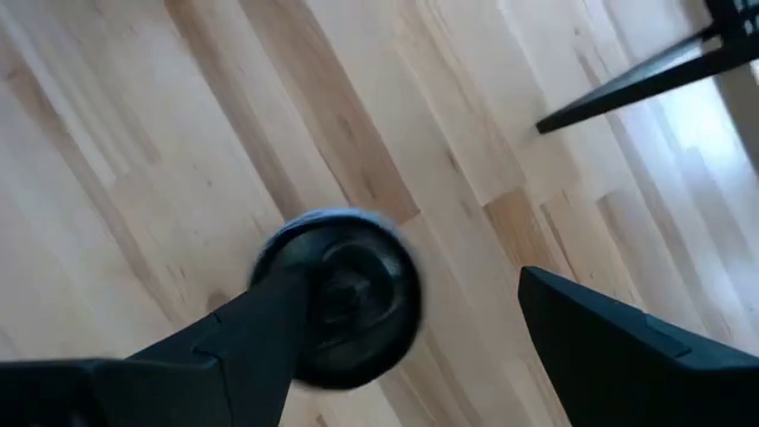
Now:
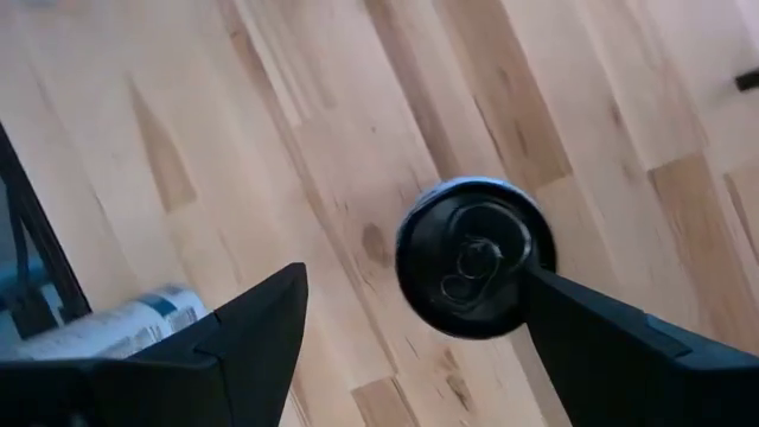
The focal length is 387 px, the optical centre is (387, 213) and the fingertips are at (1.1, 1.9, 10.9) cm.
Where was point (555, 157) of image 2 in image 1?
[402, 200]
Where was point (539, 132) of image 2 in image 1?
[385, 177]
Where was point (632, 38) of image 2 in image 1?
[455, 91]
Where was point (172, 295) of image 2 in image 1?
out of view
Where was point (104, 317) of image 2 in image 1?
out of view
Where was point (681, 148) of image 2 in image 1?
[505, 185]
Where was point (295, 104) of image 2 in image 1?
[106, 158]
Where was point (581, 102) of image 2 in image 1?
[422, 149]
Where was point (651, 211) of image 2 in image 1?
[490, 243]
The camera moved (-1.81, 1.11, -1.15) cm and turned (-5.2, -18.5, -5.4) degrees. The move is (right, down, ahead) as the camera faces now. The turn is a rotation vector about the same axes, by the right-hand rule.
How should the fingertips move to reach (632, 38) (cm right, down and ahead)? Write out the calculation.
In image 1: (455, 91)
Lens distortion: small, but the shift is too small to rely on once the turn is undone
Depth by eye ≈ 26.2 cm
Right of the camera ≈ 16.8 cm
Down from the camera ≈ -12.0 cm
From the fingertips = (right, down, depth) - fingertips = (16.8, -12.0, 26.2) - (1.1, 1.9, 10.9) = (15.7, -13.9, 15.3) cm
Between the fingers? no
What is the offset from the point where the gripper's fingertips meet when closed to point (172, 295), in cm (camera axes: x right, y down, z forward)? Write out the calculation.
In image 1: out of view, so can't triangulate
Depth by eye ≈ 29.2 cm
Right of the camera ≈ -16.4 cm
Down from the camera ≈ 6.3 cm
From the fingertips = (right, down, depth) - fingertips = (-16.4, 6.3, 29.2) - (1.1, 1.9, 10.9) = (-17.5, 4.4, 18.3) cm
Between the fingers? no
